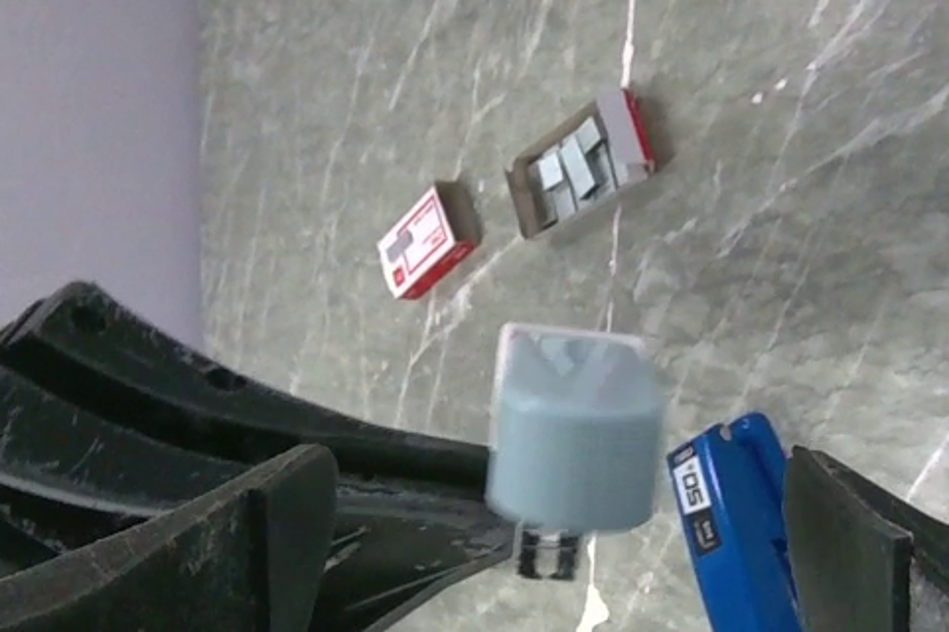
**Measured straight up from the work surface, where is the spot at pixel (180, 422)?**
about 20.7 cm

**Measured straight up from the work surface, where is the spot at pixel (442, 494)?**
about 16.5 cm

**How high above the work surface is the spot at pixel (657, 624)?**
about 0.0 cm

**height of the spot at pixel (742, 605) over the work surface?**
about 4.7 cm

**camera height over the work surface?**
about 27.2 cm

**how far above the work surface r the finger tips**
about 17.5 cm

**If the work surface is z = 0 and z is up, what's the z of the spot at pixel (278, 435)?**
about 18.9 cm

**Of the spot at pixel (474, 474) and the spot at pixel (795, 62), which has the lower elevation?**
the spot at pixel (795, 62)

